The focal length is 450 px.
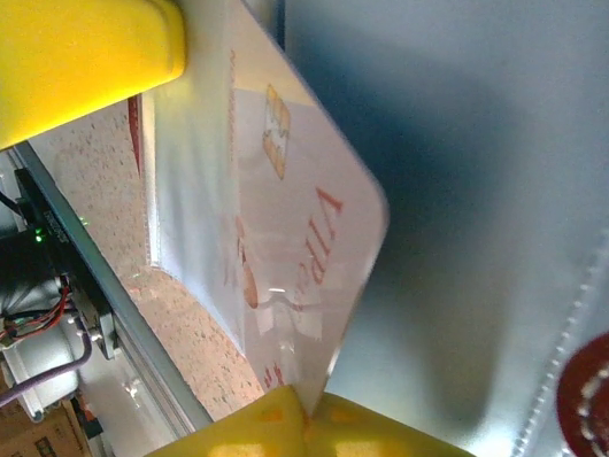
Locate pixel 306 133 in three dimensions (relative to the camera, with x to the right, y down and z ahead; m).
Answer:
(0.000, -0.013, 0.061)

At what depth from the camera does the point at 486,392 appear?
0.256 feet

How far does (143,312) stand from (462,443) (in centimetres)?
20.8

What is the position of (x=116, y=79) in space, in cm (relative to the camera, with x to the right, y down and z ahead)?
(-3.8, -3.0, 9.1)

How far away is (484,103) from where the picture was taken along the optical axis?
6.3 centimetres

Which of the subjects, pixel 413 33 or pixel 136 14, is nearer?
pixel 413 33

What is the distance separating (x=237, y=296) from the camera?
0.348 ft

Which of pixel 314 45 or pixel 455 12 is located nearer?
pixel 455 12

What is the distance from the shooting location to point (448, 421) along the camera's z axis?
3.46 inches

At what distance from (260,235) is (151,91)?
0.069 m

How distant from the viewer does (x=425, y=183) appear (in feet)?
0.244

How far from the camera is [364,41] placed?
75 millimetres

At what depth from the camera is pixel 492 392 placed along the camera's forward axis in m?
0.077

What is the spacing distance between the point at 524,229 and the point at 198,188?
85mm

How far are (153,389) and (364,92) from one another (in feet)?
0.939

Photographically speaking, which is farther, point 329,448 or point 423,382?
point 423,382

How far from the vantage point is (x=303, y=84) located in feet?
0.201
